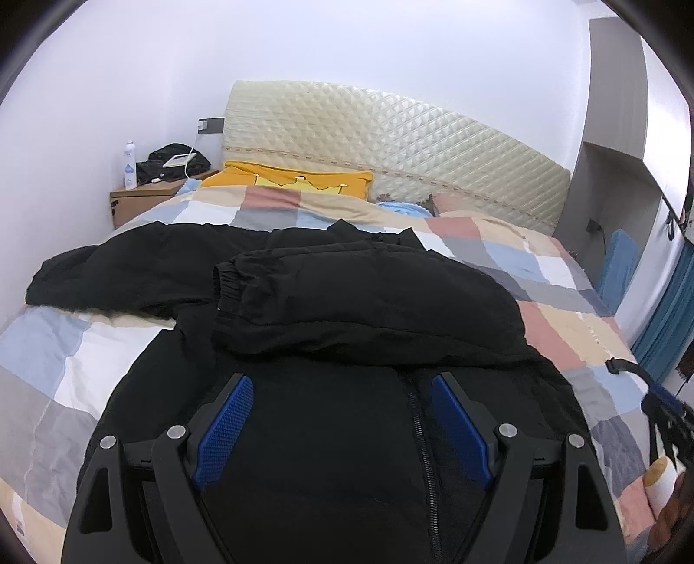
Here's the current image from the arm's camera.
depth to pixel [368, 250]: 12.8 inches
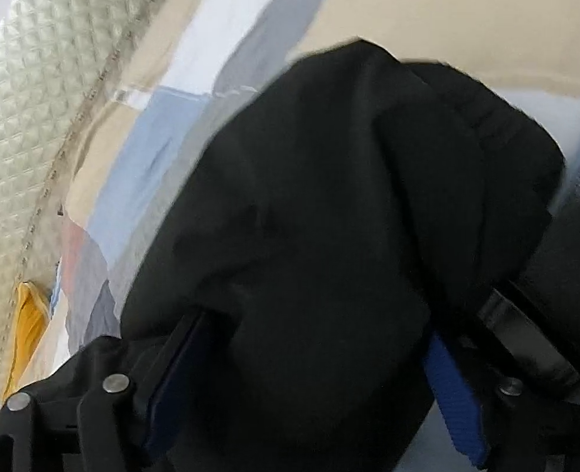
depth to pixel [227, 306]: 4.0 inches
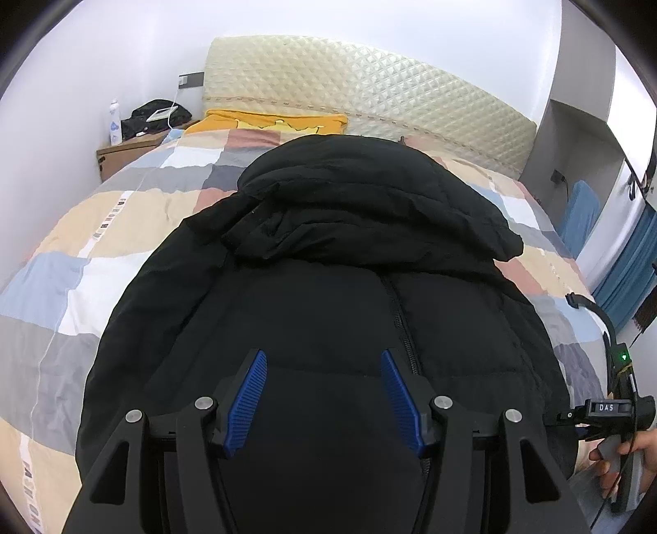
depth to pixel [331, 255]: 11.4 inches
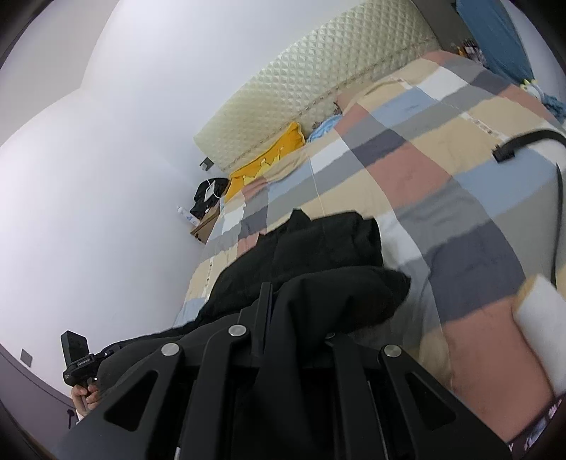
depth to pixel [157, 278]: 55.1 inches
